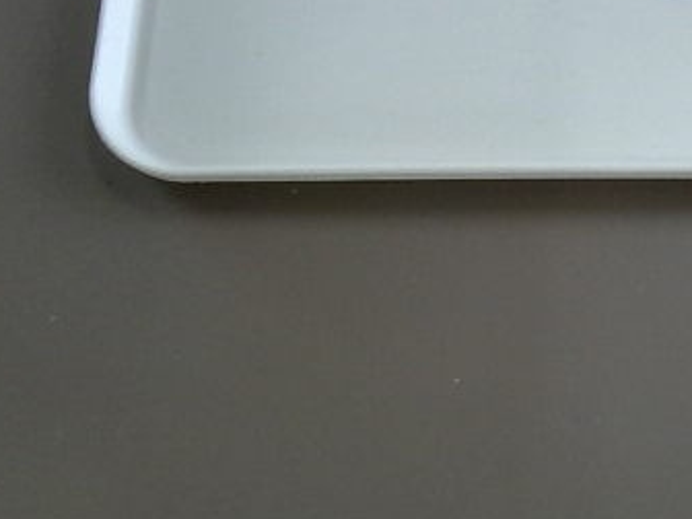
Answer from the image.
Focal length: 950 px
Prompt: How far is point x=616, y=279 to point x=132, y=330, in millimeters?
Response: ~161 millimeters

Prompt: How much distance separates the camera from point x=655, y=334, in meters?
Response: ~0.296 meters

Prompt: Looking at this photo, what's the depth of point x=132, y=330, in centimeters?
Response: ~32.5 centimeters

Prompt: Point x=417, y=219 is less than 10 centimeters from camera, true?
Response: No

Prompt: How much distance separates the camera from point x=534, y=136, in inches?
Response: ~12.7 inches

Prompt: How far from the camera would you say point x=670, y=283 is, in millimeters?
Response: ~301 millimeters

